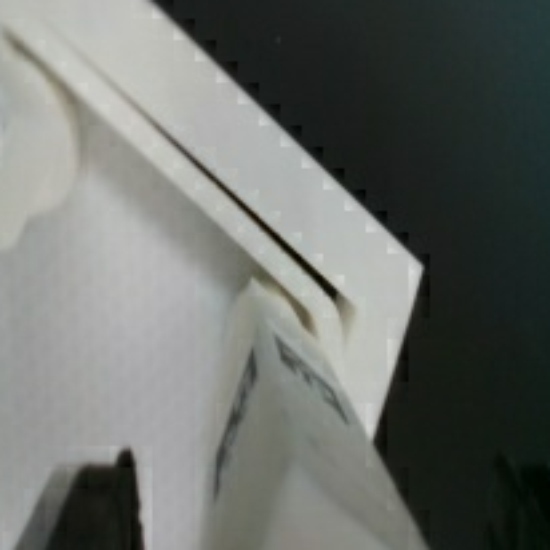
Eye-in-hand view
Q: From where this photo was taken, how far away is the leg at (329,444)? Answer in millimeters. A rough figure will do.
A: 76 mm
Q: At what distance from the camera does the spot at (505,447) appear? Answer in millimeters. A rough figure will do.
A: 209 mm
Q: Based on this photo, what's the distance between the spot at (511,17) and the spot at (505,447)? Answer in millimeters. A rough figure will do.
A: 117 mm
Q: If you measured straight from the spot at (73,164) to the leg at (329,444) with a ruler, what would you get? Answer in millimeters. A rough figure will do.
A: 138 mm
